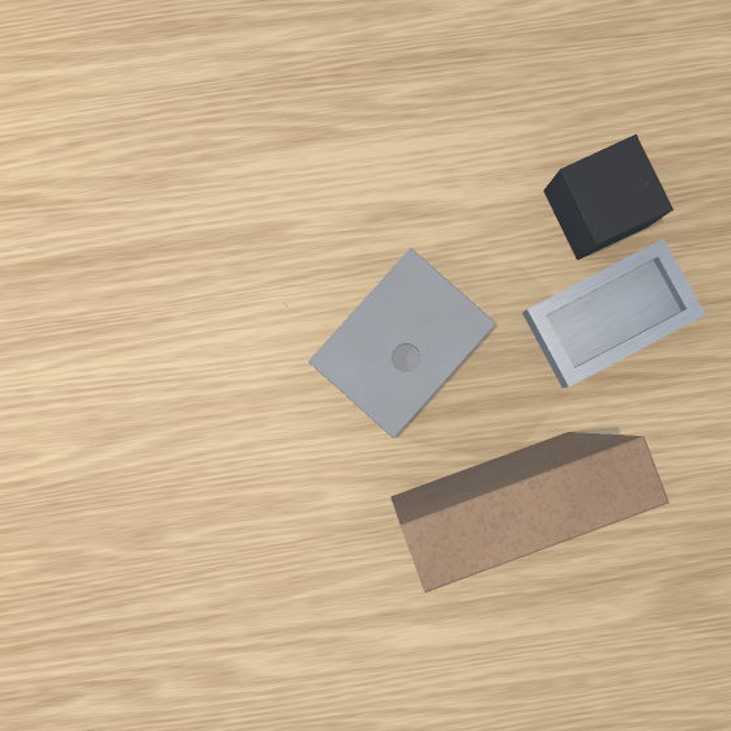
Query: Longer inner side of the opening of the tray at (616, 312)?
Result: 3 in
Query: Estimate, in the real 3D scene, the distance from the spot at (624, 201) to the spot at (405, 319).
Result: 5 in
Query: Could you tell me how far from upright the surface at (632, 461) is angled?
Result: 90 degrees
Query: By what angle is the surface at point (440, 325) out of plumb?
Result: 90 degrees
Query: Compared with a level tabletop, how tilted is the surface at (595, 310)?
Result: 0 degrees
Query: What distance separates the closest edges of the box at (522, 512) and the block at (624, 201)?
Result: 4 in
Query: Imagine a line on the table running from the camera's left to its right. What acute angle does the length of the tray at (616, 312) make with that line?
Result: 28 degrees
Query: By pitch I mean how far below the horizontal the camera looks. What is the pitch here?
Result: 86 degrees
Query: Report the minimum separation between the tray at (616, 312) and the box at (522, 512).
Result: 1 in
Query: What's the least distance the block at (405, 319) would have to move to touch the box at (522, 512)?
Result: 1 in
